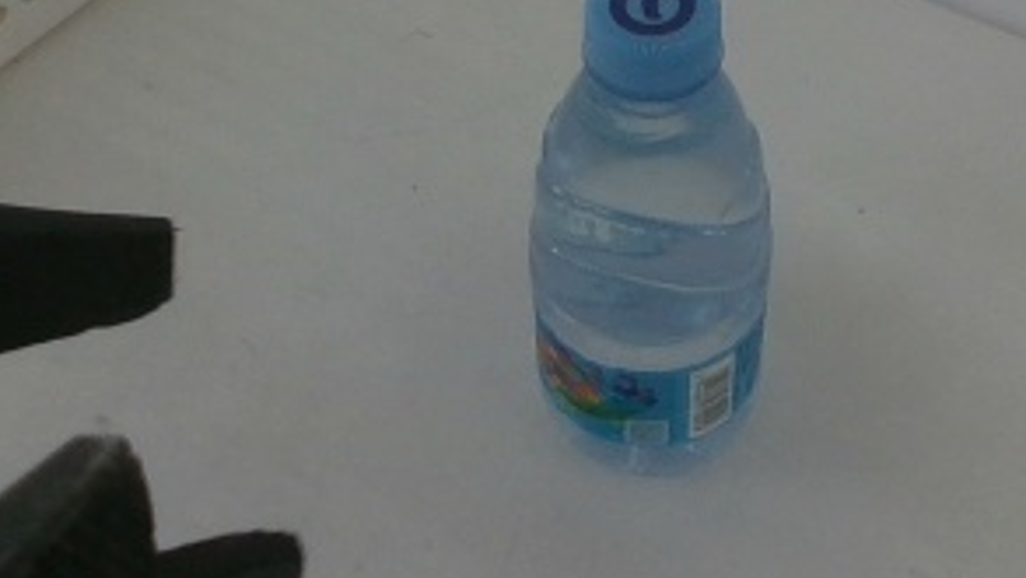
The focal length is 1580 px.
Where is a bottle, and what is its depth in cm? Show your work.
Pixel: (656, 246)
Opposite edges: (534, 217), (768, 217)
Size in the image = 768 - 534 = 234 px
Physical size ~ 5.8 cm
Depth = focal length * physical size / size in the image = 1580 * 5.8 / 234 = 39.2 cm
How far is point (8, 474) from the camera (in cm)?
46.8
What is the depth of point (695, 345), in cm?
40.8
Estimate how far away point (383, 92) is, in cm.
56.1
